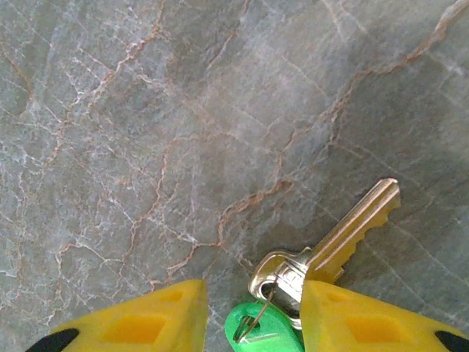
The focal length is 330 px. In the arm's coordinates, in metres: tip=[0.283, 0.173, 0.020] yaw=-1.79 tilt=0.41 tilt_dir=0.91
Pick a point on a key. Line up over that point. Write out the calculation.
Key: pixel (352, 225)
Going straight down, the gripper lands at: (261, 285)
Offset right in the image ≈ 0.024 m
Offset up in the image ≈ 0.023 m
Image right, in the arm's axes = (cos(yaw), sin(yaw)) = (cos(-1.79), sin(-1.79)) = (-0.217, -0.976)
Image up, in the arm's axes = (-sin(yaw), cos(yaw)) = (0.976, -0.217)
Move = offset right * image right + offset up * image up = 0.024 * (-0.217, -0.976) + 0.023 * (0.976, -0.217) = (0.017, -0.028) m
Goal = tip + move = (0.283, 0.173) + (0.017, -0.028) = (0.300, 0.145) m
Length of the move = sqrt(0.017^2 + (-0.028)^2) = 0.033 m
Lined up before the move (within 0.02 m)? 0.033 >= 0.02, so no
